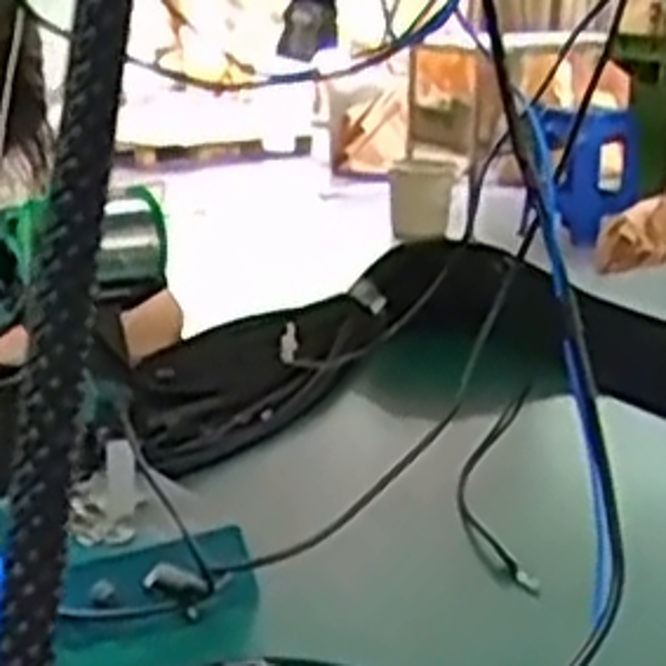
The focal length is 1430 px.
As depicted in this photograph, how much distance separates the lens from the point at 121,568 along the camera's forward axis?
33.93 inches

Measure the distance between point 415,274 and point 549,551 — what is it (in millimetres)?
570

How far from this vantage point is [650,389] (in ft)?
4.273

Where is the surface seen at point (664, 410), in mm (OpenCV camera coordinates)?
(293, 69, 1267)

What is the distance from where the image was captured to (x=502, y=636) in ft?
3.051

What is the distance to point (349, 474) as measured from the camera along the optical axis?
4.208 ft

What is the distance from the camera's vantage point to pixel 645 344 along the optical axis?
4.459 ft

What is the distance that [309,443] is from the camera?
127.2 cm

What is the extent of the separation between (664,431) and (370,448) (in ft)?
0.848

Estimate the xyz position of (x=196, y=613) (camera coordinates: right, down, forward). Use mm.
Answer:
(-84, 173, 879)

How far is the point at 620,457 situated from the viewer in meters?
1.257

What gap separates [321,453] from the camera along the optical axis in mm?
1274

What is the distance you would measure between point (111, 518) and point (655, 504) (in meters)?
0.498

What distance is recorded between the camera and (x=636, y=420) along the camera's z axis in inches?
49.60

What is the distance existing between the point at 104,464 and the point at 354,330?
55.1cm

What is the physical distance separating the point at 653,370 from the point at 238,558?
0.578 m

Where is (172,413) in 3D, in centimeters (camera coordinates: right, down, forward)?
(-13.2, 6.6, 117.8)

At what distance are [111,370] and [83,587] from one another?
13.5cm
